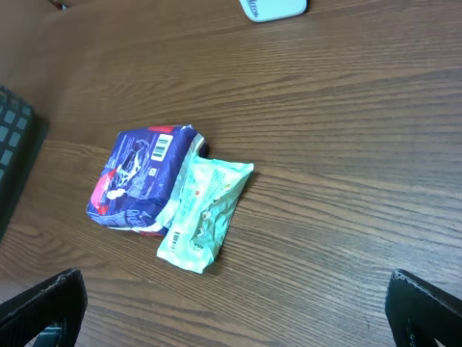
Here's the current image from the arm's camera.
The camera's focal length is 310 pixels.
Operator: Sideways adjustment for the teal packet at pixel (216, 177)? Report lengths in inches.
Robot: Left by 0.8 in
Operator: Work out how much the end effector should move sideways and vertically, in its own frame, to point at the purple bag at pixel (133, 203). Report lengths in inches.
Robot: Left by 4.5 in; down by 4.1 in
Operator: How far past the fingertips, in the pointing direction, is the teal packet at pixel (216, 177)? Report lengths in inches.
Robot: 9.2 in
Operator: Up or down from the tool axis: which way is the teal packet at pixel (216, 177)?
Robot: Down
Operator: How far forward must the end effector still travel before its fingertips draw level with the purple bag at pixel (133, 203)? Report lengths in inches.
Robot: 9.0 in
